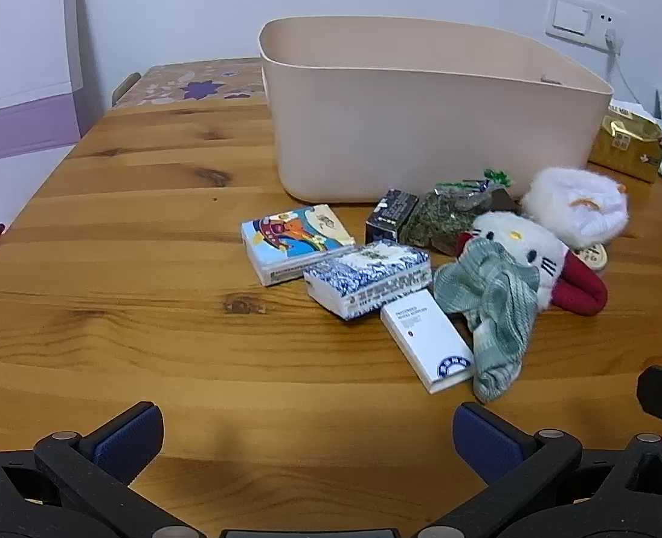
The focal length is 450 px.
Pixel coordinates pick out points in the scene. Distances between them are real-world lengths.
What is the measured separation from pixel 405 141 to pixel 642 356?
8.94 inches

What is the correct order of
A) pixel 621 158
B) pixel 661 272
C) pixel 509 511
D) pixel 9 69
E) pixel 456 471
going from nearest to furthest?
pixel 509 511
pixel 456 471
pixel 661 272
pixel 621 158
pixel 9 69

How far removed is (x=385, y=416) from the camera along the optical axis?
0.733 feet

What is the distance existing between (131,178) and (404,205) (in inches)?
10.16

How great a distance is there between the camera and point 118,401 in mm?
221

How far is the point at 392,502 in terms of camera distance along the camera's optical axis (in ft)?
0.615

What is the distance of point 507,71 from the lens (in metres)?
0.459

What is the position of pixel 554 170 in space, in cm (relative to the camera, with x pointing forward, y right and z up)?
(32.7, 18.0, 8.1)

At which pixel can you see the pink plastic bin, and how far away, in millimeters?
(432, 109), 293 millimeters

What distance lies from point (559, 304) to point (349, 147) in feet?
0.604

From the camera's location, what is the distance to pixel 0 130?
0.610 meters

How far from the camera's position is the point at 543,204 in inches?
11.70

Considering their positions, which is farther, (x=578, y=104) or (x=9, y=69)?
(x=9, y=69)

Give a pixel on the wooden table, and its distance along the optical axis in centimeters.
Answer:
(130, 266), 30.5 centimeters

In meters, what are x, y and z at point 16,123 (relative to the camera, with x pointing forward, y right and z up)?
(0.608, -0.534, 0.262)

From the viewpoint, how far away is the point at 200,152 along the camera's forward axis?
43.1 cm

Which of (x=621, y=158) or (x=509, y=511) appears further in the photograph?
(x=621, y=158)

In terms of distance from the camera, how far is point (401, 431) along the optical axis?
217mm

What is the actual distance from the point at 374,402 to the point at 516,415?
0.262ft
